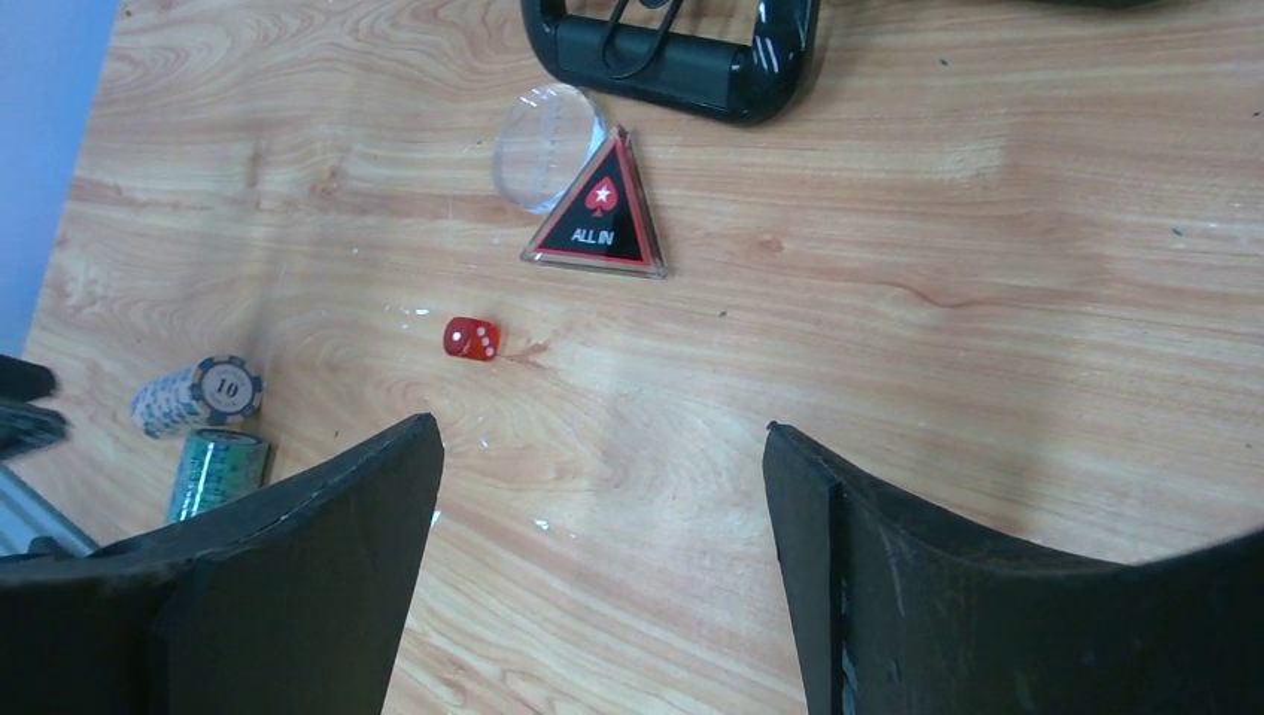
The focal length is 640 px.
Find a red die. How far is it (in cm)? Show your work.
Pixel: (471, 335)
Edge pixels: (444, 334), (498, 343)
Span in the image = sqrt((498 - 444)^2 + (343 - 334)^2) = 55 px
Real span: about 2.4 cm
Distance from the camera = focal length * real span / span in the image = 640 * 2.4 / 55 = 27.9 cm
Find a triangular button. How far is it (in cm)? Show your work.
Pixel: (593, 237)
Edge pixels: (592, 268), (609, 138)
Span in the image = sqrt((609 - 592)^2 + (268 - 138)^2) = 131 px
Real span: about 5.5 cm
Distance from the camera = focal length * real span / span in the image = 640 * 5.5 / 131 = 26.9 cm
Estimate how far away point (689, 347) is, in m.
0.238
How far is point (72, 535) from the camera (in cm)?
47.2
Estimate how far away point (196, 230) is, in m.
0.450
